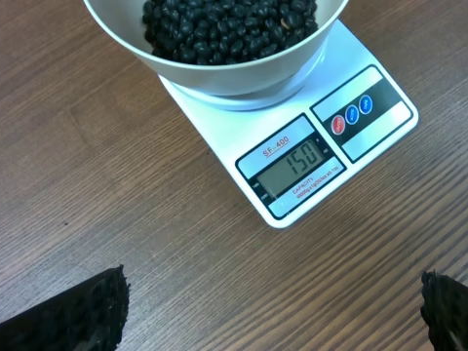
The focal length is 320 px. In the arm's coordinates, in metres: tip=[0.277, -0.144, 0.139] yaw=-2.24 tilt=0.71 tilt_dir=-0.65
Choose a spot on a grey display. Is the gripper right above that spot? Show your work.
Grey display: pixel (294, 168)
Going straight down, the gripper lands at: (283, 270)
Error right in the picture ≈ 0.007 m
Error up in the picture ≈ 0.076 m
Picture right, in the arm's axes = (cos(yaw), sin(yaw)) = (cos(-2.24), sin(-2.24)) = (-0.620, -0.784)
Picture up, in the arm's axes = (-sin(yaw), cos(yaw)) = (0.784, -0.620)
Move = error right * picture right + error up * picture up = 0.007 * (-0.620, -0.784) + 0.076 * (0.784, -0.620) = (0.055, -0.053) m
Target = tip + move = (0.277, -0.144) + (0.055, -0.053) = (0.332, -0.197) m
Length of the move = sqrt(0.055^2 + (-0.053)^2) = 0.076 m
Lined up (within 0.02 m)? 0.076 >= 0.02, so no
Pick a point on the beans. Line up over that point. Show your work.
Beans: pixel (223, 24)
Going straight down, the gripper lands at: (283, 270)
Error right in the picture ≈ -0.042 m
Error up in the picture ≈ 0.164 m
Picture right, in the arm's axes = (cos(yaw), sin(yaw)) = (cos(-2.24), sin(-2.24)) = (-0.620, -0.784)
Picture up, in the arm's axes = (-sin(yaw), cos(yaw)) = (0.784, -0.620)
Move = error right * picture right + error up * picture up = -0.042 * (-0.620, -0.784) + 0.164 * (0.784, -0.620) = (0.155, -0.069) m
Target = tip + move = (0.277, -0.144) + (0.155, -0.069) = (0.432, -0.213) m
Length of the move = sqrt(0.155^2 + (-0.069)^2) = 0.170 m
Lined up before the move (within 0.02 m)? 0.170 >= 0.02, so no
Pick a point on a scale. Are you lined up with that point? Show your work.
Scale: pixel (225, 132)
Going straight down, the gripper lands at: (283, 270)
Error right in the picture ≈ -0.046 m
Error up in the picture ≈ 0.103 m
Picture right, in the arm's axes = (cos(yaw), sin(yaw)) = (cos(-2.24), sin(-2.24)) = (-0.620, -0.784)
Picture up, in the arm's axes = (-sin(yaw), cos(yaw)) = (0.784, -0.620)
Move = error right * picture right + error up * picture up = -0.046 * (-0.620, -0.784) + 0.103 * (0.784, -0.620) = (0.109, -0.028) m
Target = tip + move = (0.277, -0.144) + (0.109, -0.028) = (0.386, -0.172) m
Length of the move = sqrt(0.109^2 + (-0.028)^2) = 0.113 m
Lined up (within 0.02 m)? 0.113 >= 0.02, so no
